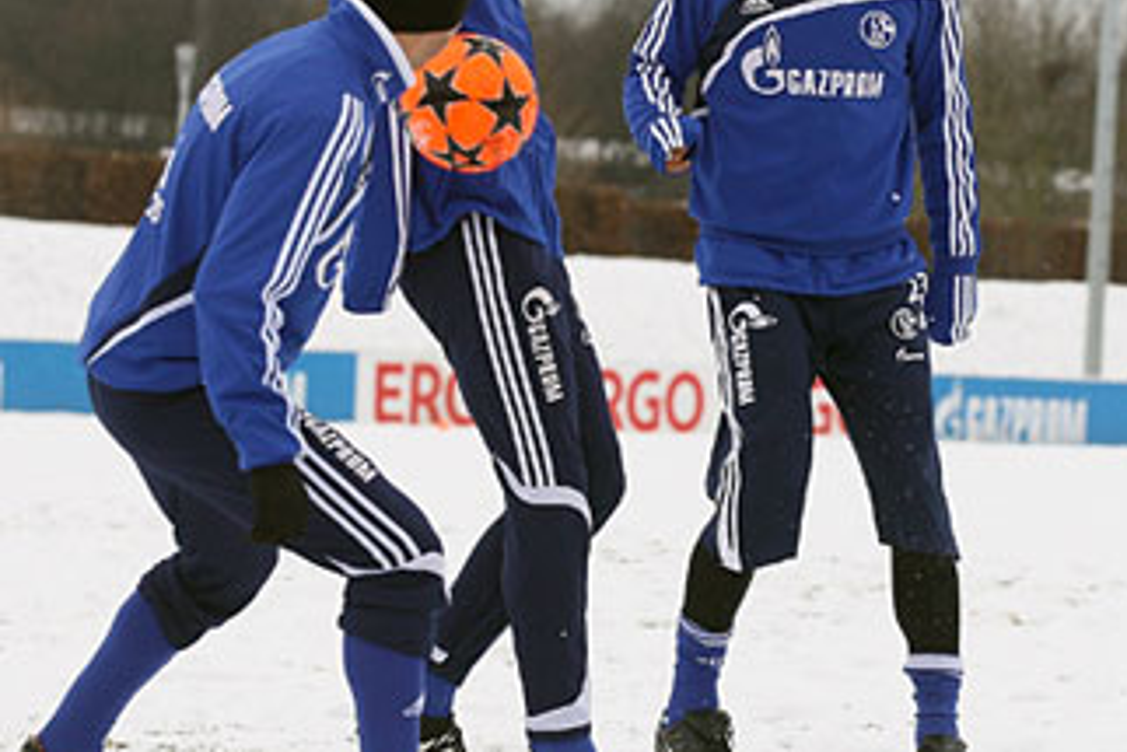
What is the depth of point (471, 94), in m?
8.609
